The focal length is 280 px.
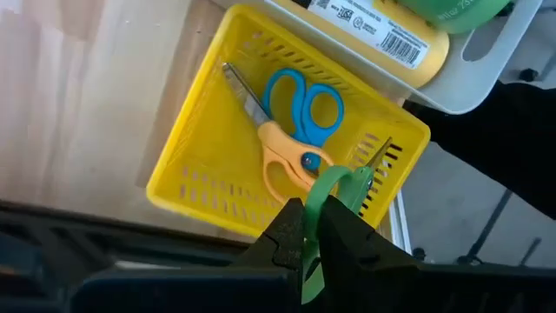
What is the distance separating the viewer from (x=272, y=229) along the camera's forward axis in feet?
0.252

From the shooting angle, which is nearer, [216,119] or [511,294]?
[511,294]

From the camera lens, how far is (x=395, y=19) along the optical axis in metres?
0.165

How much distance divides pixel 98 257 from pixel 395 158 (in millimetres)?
204

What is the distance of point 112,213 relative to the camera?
0.198 meters

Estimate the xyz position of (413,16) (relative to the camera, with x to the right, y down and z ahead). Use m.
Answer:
(0.082, -0.088, 0.170)

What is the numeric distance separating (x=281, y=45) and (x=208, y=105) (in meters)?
0.067

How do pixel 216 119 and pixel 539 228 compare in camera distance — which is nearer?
pixel 216 119

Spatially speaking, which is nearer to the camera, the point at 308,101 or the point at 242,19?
the point at 242,19

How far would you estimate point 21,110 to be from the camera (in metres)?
0.165

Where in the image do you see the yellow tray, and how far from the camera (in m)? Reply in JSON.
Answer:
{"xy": [200, 165], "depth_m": 0.203}

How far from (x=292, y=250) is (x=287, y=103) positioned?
0.158 meters

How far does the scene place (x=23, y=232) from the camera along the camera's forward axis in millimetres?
160

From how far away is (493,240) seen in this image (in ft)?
5.607

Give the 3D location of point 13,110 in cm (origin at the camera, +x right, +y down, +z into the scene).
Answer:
(-15.7, -2.9, 16.4)

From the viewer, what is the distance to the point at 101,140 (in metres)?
0.182

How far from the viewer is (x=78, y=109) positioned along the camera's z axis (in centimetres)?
17.3

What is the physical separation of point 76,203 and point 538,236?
2.496 metres
